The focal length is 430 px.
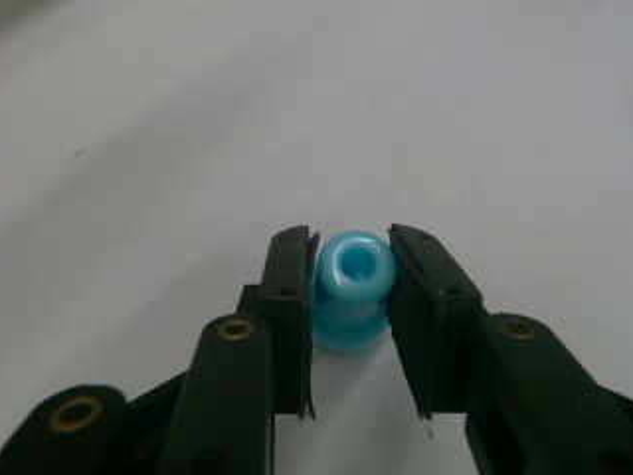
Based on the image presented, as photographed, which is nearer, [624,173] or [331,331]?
[331,331]

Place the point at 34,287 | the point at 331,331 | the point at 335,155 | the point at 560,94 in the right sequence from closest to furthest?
the point at 331,331
the point at 34,287
the point at 335,155
the point at 560,94

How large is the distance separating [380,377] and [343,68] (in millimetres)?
117

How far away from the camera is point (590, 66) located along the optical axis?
0.179 meters

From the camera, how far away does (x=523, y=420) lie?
0.053 meters

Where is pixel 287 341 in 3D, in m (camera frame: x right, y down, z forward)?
(-0.005, 0.018, 0.073)

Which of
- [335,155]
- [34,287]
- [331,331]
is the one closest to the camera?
[331,331]

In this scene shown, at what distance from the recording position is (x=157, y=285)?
0.415 ft

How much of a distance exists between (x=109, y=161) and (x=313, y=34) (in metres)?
0.096

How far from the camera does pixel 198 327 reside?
0.122 meters

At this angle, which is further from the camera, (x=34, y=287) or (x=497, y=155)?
(x=497, y=155)

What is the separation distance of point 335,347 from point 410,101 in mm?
99

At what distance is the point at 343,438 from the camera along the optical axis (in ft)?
0.370

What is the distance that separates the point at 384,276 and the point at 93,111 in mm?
127

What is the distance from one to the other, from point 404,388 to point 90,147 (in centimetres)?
12.9

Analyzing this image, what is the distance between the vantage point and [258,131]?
154mm

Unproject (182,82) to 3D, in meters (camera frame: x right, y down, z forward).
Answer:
(-0.051, -0.059, 0.161)

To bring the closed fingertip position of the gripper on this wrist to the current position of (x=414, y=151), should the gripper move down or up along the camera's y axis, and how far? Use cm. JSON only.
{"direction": "up", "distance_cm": 3.8}

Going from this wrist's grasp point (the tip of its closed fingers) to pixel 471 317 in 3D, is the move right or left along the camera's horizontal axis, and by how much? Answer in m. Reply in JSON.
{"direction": "right", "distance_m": 0.019}

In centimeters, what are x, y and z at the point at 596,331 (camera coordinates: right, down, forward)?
(8.4, 2.8, 13.1)

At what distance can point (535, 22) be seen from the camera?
18.9cm

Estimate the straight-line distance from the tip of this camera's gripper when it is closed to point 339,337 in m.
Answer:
0.019

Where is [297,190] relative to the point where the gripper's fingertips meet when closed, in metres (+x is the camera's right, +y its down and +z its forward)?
(-0.013, -0.023, 0.031)

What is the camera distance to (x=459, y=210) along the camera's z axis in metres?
0.145

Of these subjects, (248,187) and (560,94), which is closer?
(248,187)

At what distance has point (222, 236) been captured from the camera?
5.32 inches

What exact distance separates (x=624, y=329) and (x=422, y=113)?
96 millimetres
